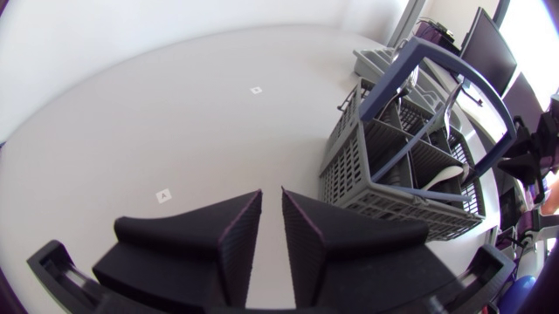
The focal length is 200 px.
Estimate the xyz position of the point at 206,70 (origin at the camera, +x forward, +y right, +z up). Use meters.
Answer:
(0.364, -0.130, 0.145)

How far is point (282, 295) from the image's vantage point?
0.543 feet

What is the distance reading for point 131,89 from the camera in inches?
12.01

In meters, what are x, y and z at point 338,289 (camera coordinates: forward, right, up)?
(0.028, 0.013, -0.027)

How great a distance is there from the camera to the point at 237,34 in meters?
0.48

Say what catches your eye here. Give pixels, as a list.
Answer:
- basket (397, 166)

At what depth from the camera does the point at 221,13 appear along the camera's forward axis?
44.4 centimetres

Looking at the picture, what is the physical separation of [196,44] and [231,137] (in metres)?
0.31

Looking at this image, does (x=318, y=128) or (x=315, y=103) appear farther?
(x=315, y=103)

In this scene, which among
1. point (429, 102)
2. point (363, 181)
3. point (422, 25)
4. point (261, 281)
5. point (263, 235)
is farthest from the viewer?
point (422, 25)

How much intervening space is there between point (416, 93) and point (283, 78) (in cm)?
33.9

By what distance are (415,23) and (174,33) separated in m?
0.92

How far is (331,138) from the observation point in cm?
27.7

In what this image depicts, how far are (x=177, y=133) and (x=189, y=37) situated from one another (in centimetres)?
33.2

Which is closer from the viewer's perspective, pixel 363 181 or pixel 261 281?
pixel 363 181

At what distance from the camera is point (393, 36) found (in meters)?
0.68

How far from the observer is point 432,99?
1.307 feet

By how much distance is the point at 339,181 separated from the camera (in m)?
0.19
